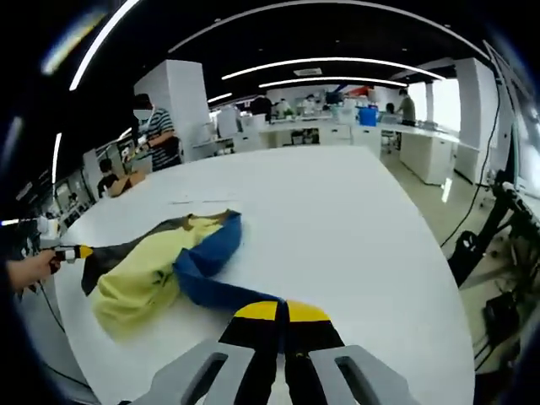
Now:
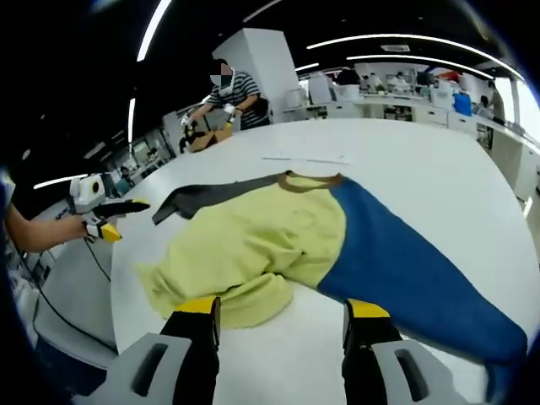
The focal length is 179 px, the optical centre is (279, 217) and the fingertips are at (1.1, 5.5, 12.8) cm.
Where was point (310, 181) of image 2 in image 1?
[205, 221]
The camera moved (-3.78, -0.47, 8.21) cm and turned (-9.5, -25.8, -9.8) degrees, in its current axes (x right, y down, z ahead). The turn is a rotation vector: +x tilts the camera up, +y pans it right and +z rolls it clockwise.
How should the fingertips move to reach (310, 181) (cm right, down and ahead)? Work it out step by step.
In image 1: (205, 221)
Lens distortion: too large to triangulate
Depth ≈ 32.0 cm
Right of the camera ≈ 5.8 cm
Down from the camera ≈ -6.5 cm
Offset = (right, down, depth) - fingertips = (5.8, -6.5, 32.0) - (1.1, 5.5, 12.8) = (4.7, -12.0, 19.2) cm
Would closing now pinch that exact spot? no
